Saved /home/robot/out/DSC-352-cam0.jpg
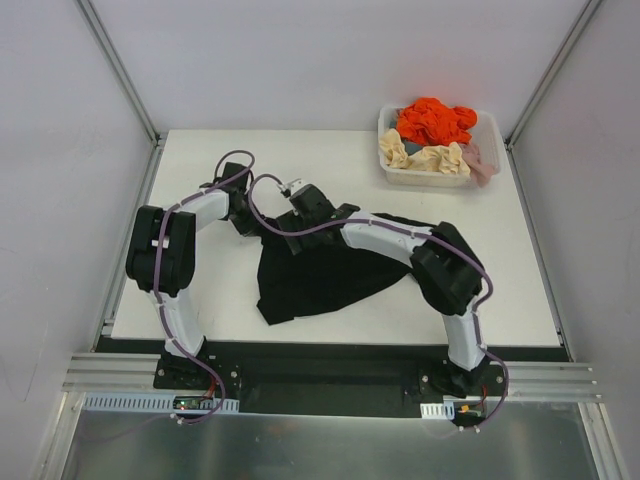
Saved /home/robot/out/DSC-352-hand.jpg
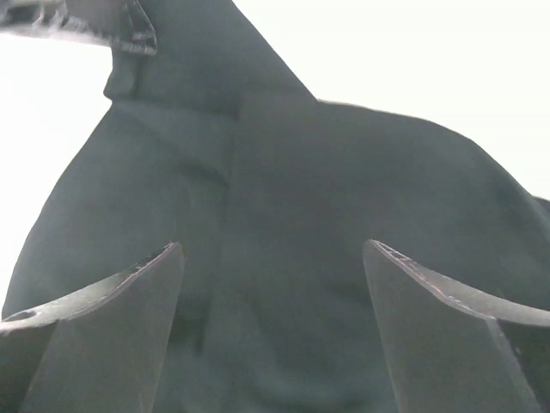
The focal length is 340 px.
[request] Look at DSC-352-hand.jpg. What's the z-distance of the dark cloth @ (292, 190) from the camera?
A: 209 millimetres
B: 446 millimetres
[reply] A
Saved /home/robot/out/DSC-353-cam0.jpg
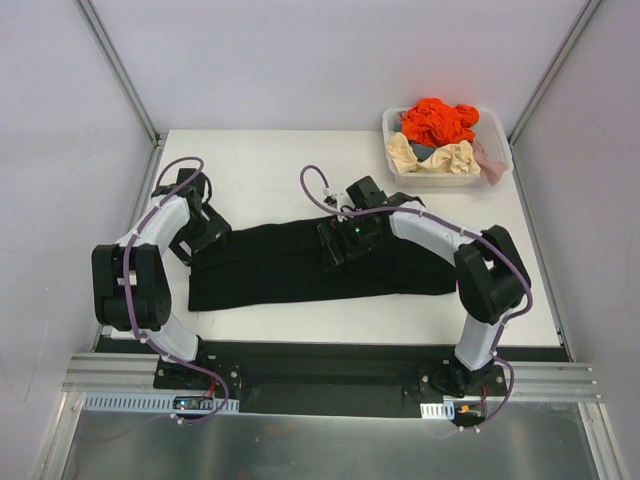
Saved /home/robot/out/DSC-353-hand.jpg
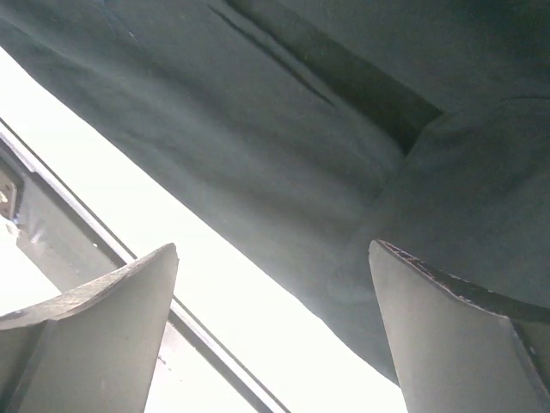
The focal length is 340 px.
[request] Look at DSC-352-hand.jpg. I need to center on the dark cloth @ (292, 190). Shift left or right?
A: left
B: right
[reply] B
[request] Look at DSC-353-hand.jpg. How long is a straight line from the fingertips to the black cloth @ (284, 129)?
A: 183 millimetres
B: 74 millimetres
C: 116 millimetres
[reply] B
